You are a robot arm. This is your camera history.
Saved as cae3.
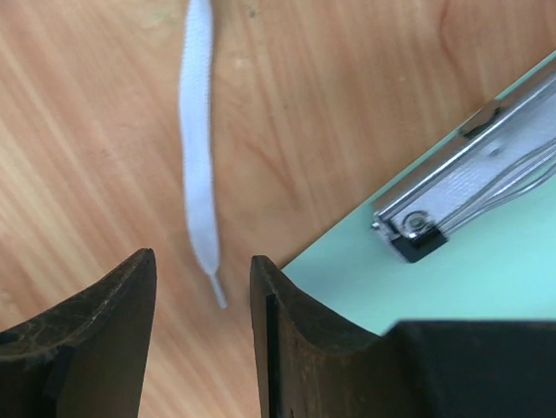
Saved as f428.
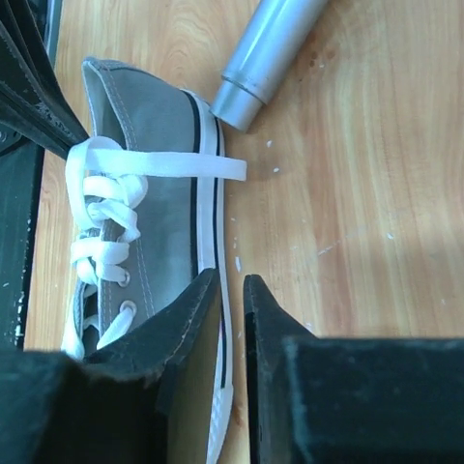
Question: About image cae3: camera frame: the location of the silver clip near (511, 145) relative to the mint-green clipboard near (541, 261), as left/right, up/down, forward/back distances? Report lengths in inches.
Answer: 1.1in left / 1.6in up / 0.9in back.

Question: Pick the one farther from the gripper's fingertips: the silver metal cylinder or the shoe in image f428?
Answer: The silver metal cylinder.

